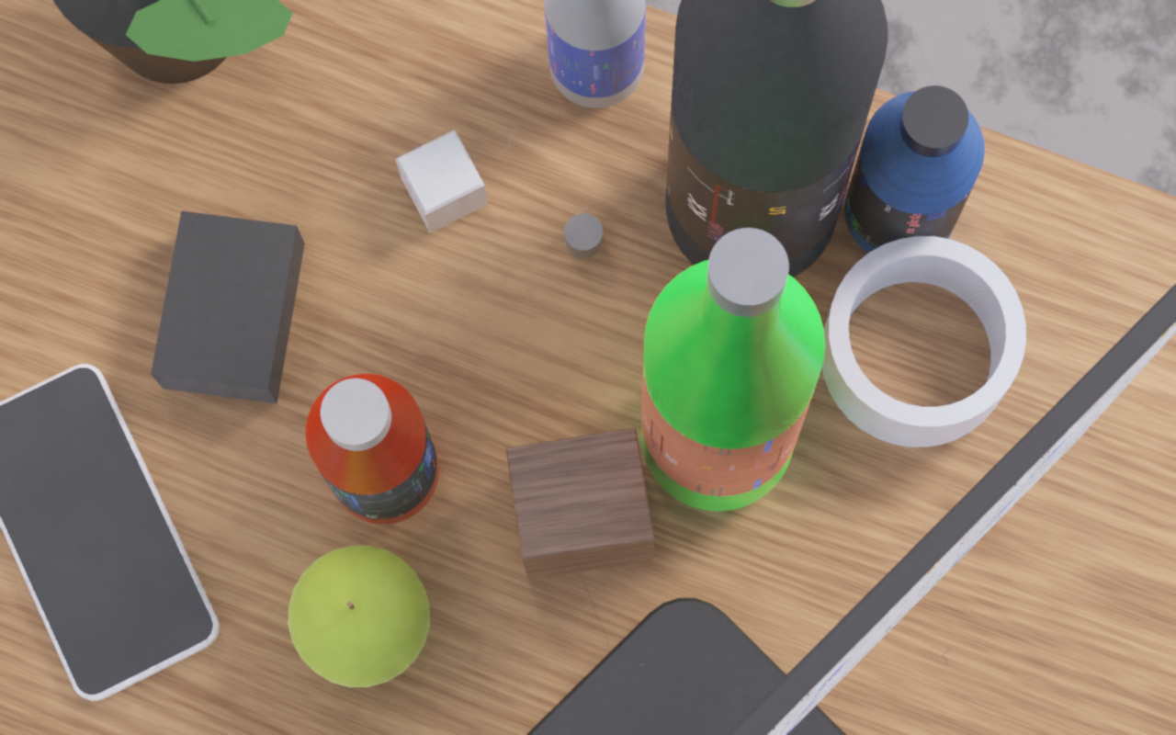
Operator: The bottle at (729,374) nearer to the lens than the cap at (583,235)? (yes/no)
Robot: yes
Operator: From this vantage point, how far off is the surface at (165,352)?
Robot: 1141 millimeters
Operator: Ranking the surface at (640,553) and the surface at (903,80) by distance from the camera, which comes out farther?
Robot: the surface at (903,80)
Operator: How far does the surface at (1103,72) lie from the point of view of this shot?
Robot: 2126 millimeters
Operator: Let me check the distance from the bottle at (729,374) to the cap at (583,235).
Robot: 248 millimeters
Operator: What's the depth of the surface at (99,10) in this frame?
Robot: 1125 millimeters
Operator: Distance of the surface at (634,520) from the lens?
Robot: 1083 millimeters
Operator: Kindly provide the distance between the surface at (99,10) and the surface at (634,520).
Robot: 357 millimeters
